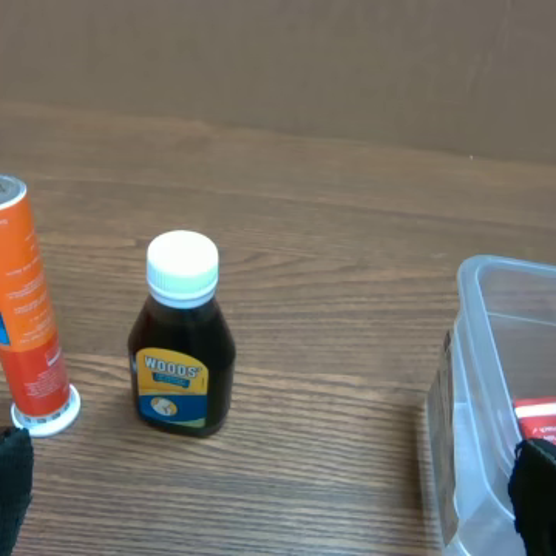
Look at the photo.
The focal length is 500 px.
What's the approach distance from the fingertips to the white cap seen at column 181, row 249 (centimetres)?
12.1 centimetres
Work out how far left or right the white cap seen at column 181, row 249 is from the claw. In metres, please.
left: 0.036 metres
